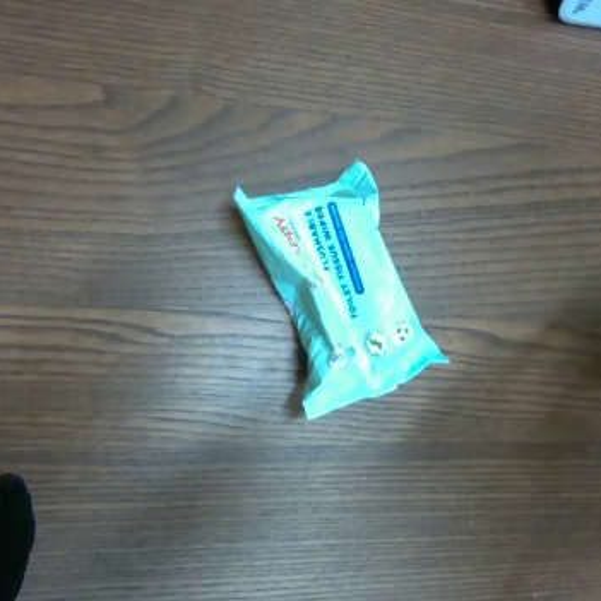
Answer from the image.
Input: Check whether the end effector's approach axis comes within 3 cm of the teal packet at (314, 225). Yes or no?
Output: Yes
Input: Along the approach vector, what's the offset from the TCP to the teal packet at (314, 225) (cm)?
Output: 20.5 cm
